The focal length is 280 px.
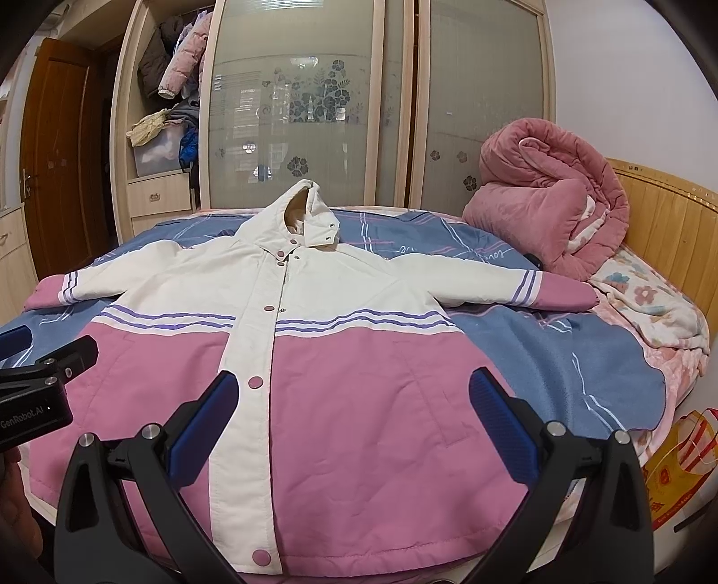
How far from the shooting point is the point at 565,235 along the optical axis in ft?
2.043

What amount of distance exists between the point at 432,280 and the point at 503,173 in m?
0.687

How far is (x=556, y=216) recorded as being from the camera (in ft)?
2.046

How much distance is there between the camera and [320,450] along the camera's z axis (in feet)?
0.639

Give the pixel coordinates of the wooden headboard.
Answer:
[664, 225]

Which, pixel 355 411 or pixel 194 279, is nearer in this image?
pixel 355 411

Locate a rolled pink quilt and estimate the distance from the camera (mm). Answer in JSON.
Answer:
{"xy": [552, 202], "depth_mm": 644}

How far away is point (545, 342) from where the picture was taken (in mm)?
309

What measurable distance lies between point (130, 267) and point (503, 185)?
3.708ft

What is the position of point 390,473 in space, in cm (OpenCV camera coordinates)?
(2.7, 14.1, 18.2)

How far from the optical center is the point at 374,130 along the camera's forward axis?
1.062 meters

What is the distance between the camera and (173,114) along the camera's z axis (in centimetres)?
94.2

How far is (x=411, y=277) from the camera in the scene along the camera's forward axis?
0.461m

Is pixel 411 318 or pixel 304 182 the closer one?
pixel 411 318

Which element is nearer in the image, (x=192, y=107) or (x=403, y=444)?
(x=403, y=444)

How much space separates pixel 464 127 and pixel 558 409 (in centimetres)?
129.3

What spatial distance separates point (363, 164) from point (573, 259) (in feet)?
3.029

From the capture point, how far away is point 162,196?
1.109m

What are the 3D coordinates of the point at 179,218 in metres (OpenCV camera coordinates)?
(-0.745, -0.315, 0.968)
